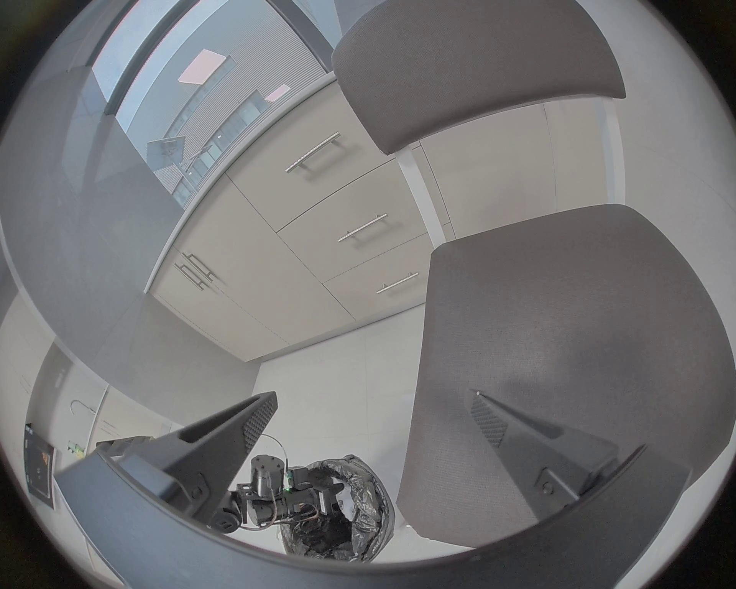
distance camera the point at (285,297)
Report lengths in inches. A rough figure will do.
Around 28 in.
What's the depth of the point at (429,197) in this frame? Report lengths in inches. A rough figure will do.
11 in from the camera.
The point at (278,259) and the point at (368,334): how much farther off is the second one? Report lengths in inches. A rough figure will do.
The point at (368,334) sits 11 in further back.
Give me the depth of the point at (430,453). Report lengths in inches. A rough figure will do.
Roughly 5 in from the viewpoint.
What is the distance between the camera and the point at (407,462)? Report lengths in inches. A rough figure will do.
The point at (407,462) sits about 5 in away.
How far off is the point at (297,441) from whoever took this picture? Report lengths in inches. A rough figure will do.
About 26 in from the camera.
